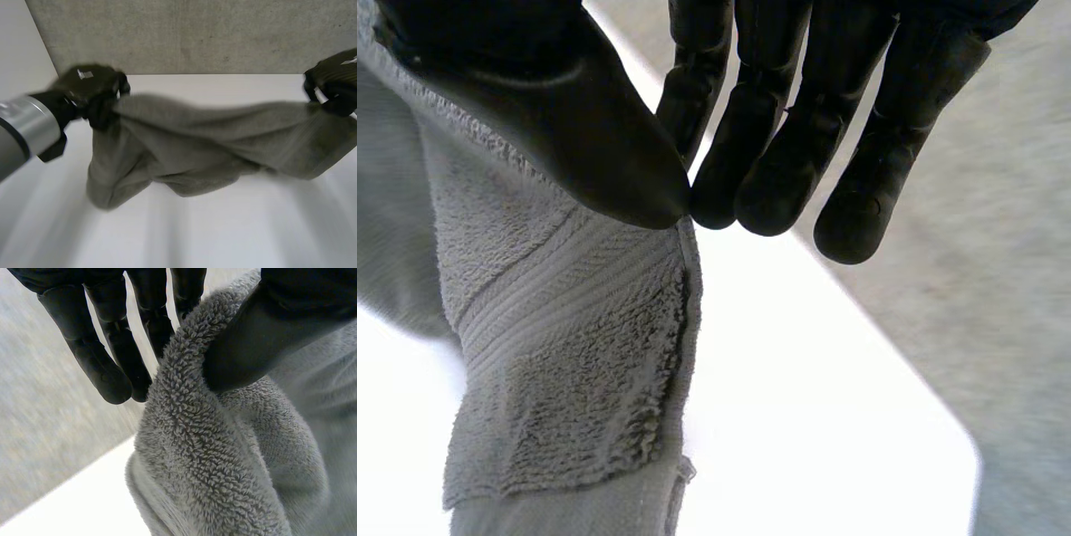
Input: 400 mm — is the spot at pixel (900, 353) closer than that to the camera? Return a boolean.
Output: false
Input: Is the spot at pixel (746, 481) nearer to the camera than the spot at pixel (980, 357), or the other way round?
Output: spot at pixel (746, 481)
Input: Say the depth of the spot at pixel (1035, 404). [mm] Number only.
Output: 623
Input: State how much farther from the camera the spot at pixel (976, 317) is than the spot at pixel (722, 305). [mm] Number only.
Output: 110
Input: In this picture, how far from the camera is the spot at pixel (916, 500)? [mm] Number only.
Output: 513
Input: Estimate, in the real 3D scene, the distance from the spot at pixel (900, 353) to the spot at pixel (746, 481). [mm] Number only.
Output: 429
